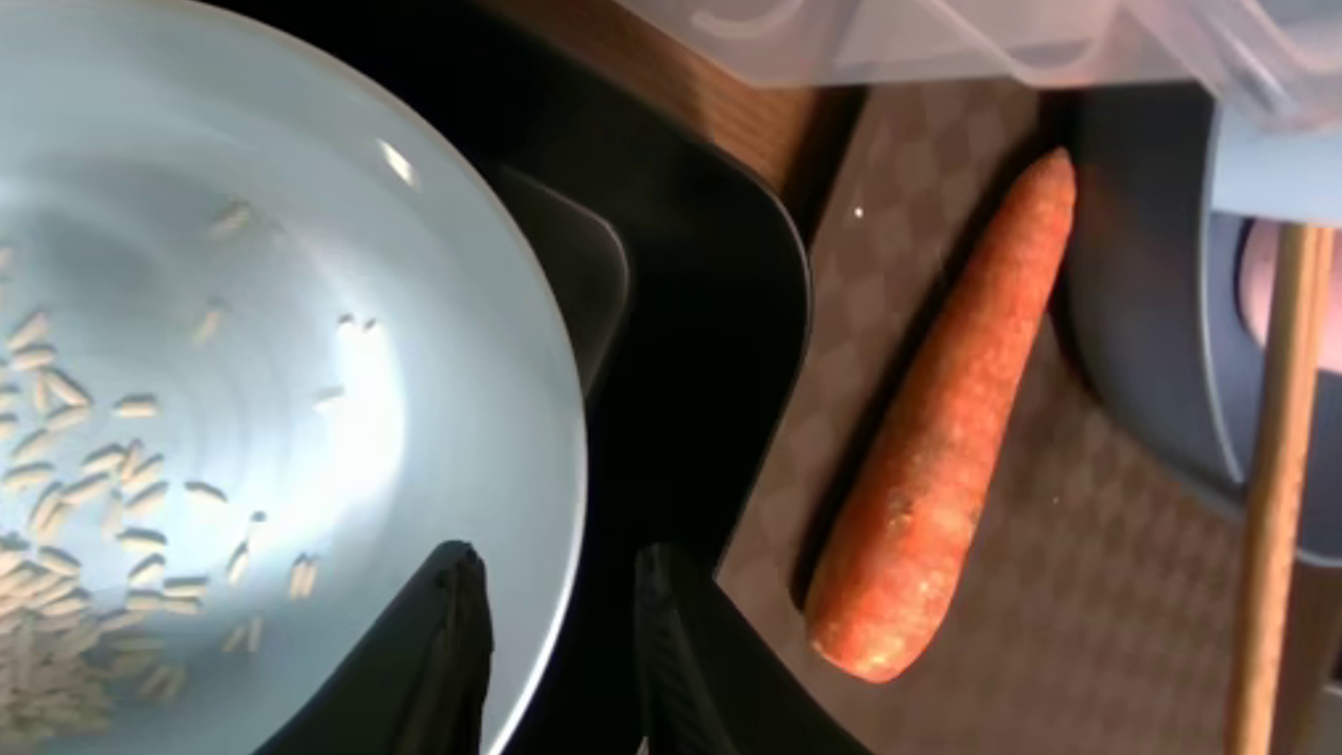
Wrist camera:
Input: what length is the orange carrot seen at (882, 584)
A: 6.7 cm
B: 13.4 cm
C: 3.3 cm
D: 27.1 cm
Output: B
